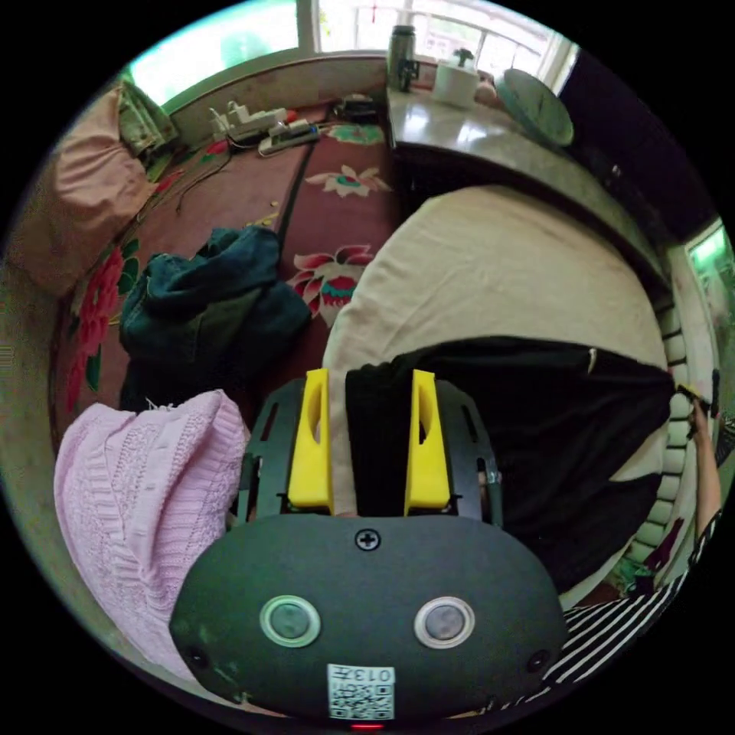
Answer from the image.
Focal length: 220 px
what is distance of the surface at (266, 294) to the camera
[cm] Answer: 29.4cm
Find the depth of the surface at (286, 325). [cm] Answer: 31.6cm
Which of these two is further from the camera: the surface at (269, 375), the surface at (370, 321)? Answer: the surface at (269, 375)
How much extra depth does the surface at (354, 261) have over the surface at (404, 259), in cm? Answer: 8.2cm
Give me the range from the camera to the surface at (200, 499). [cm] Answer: 12.3cm
